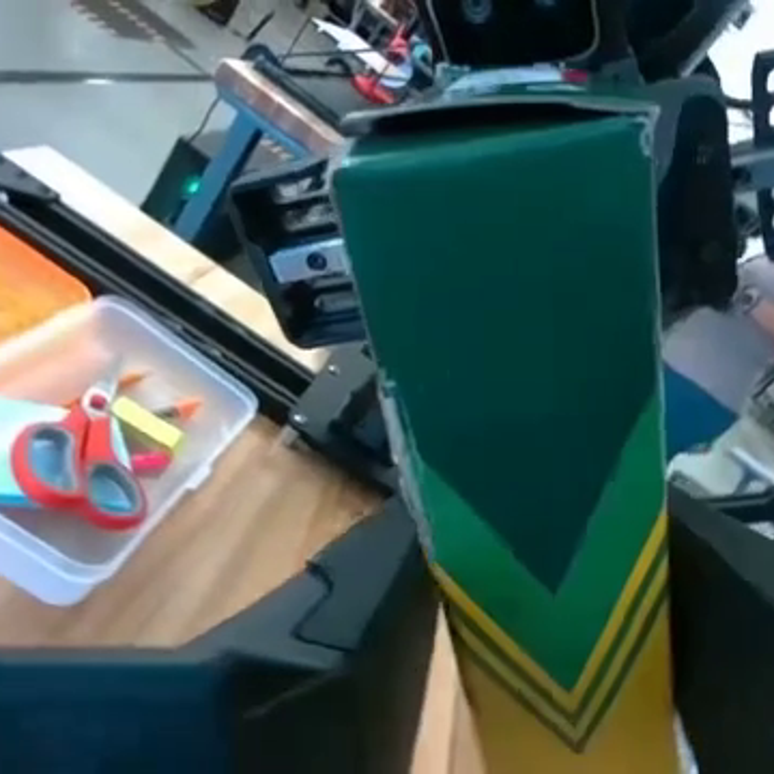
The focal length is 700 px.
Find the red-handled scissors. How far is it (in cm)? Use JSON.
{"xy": [76, 480], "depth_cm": 36.0}
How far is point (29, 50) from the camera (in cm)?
299.9
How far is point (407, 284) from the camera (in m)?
0.068
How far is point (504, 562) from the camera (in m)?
0.080
